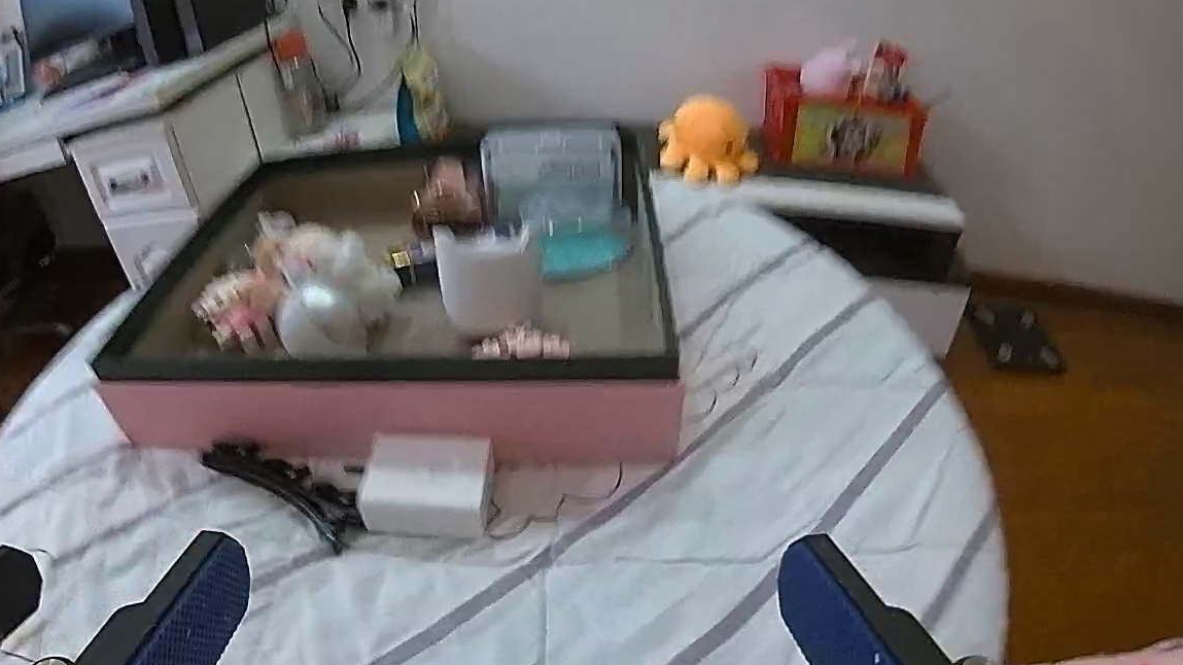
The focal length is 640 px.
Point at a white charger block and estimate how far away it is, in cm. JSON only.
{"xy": [420, 484], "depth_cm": 24.7}
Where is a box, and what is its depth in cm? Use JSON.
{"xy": [603, 405], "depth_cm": 24.6}
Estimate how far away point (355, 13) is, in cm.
130.2
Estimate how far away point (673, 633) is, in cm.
20.4
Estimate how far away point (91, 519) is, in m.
0.261
